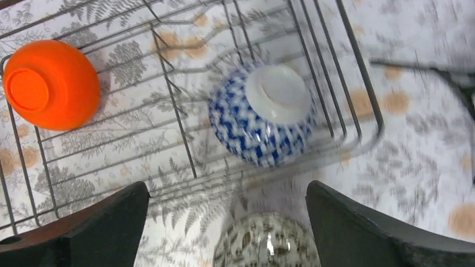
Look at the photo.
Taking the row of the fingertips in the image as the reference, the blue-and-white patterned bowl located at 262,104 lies above it.
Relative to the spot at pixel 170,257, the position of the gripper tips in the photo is higher.
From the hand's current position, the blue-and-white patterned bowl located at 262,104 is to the right.
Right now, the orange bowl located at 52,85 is 10.8 inches from the gripper tips.
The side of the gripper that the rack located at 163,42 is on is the left.
